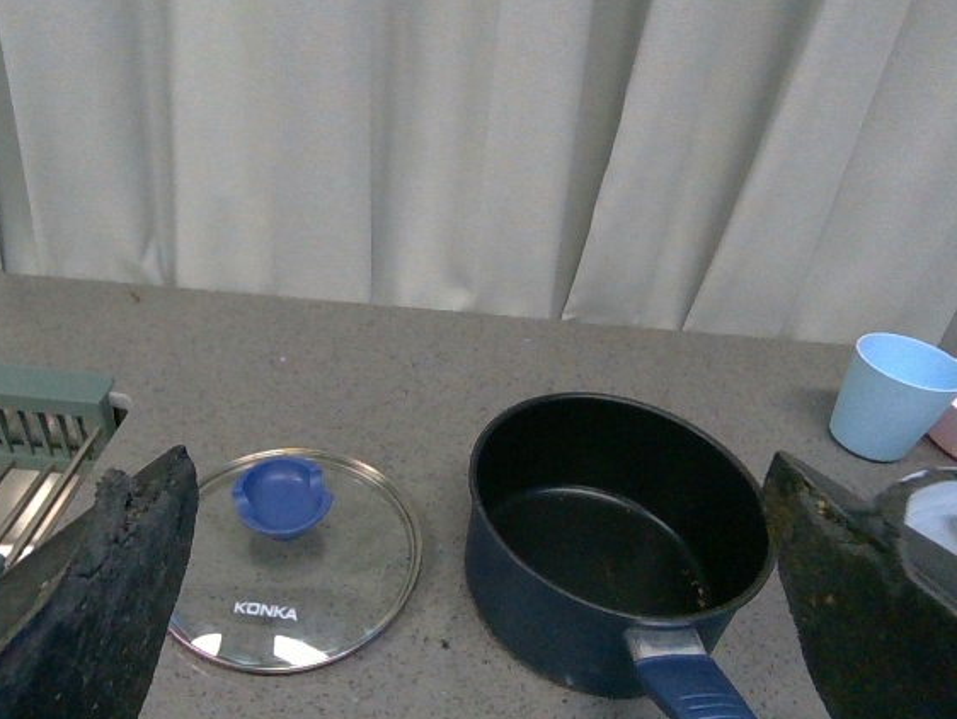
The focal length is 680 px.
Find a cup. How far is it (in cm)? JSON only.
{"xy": [898, 387], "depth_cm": 51.0}
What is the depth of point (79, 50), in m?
0.58
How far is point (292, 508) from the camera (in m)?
0.41
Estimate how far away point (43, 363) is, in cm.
59.8
